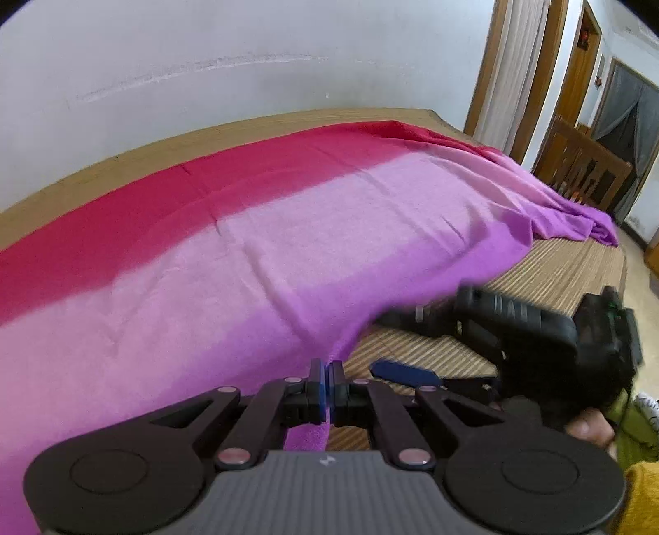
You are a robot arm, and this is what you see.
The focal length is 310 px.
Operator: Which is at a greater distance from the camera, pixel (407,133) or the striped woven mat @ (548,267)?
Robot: Pixel (407,133).
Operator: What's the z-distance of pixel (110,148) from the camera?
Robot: 501 mm.
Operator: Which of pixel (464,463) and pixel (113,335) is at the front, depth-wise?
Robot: Pixel (464,463).
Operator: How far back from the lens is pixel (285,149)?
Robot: 530 mm.
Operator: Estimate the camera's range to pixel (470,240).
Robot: 404 mm.
